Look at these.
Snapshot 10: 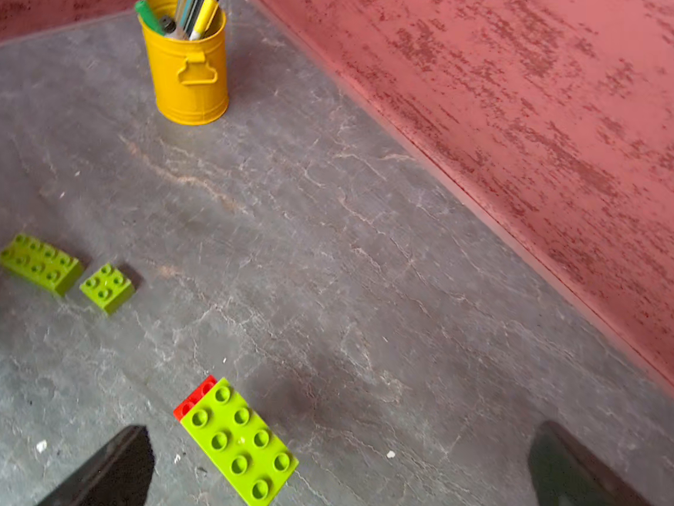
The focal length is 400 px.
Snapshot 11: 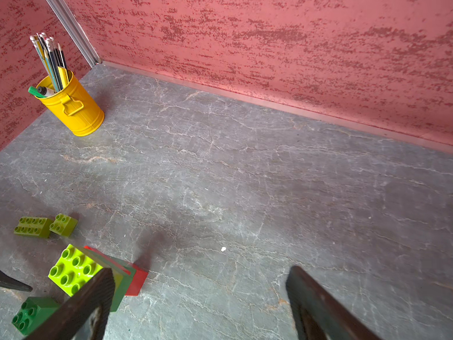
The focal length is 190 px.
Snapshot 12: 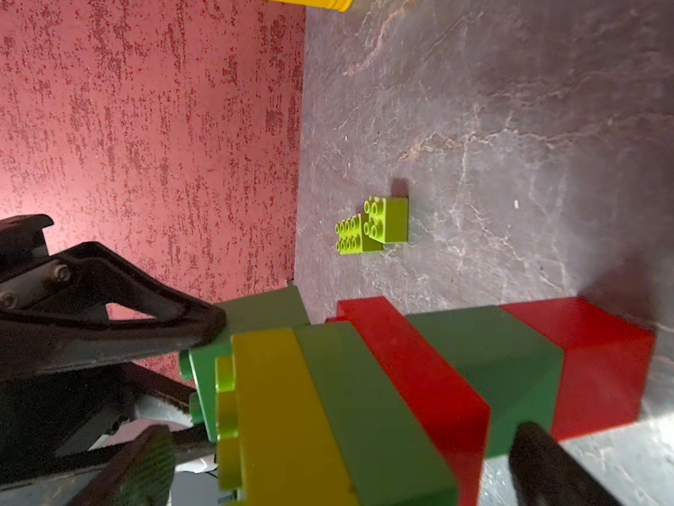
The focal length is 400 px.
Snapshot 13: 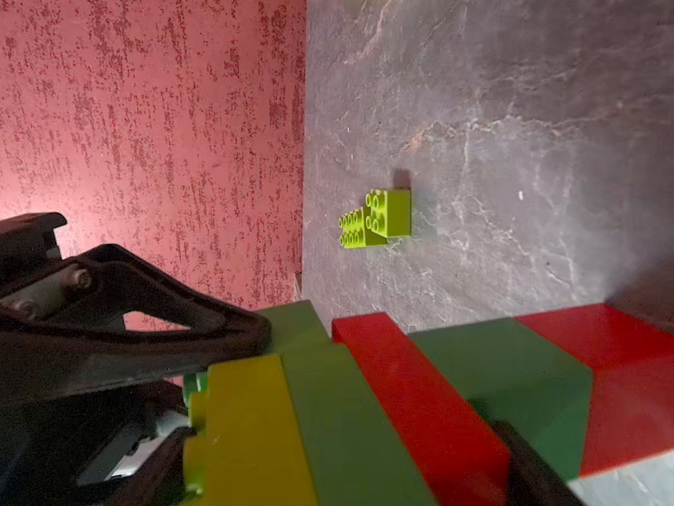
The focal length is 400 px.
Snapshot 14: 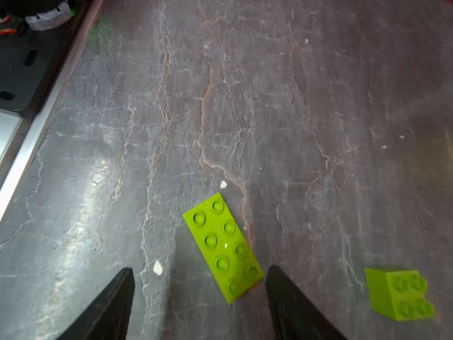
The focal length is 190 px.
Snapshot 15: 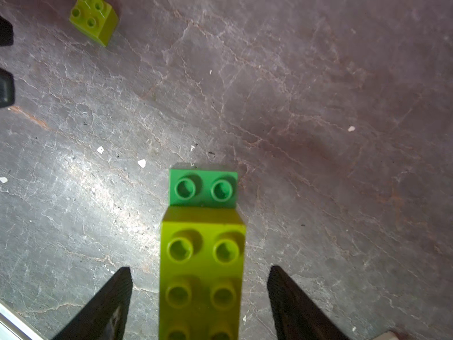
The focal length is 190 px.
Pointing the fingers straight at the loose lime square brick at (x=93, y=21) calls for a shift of 10.3 centimetres to the left and 12.3 centimetres up.
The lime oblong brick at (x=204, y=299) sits 2.5 centimetres from the gripper's fingertips.
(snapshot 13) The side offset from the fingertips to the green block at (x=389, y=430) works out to 1.0 centimetres to the right.
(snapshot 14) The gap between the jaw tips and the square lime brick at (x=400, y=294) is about 16.9 centimetres.
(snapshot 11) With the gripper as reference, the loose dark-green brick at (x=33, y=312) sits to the left.
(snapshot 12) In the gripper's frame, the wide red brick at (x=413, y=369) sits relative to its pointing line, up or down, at 0.8 centimetres up.
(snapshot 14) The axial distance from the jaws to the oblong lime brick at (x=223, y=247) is 3.7 centimetres.
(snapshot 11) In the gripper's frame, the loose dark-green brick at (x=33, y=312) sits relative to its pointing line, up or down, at 19.5 centimetres down.
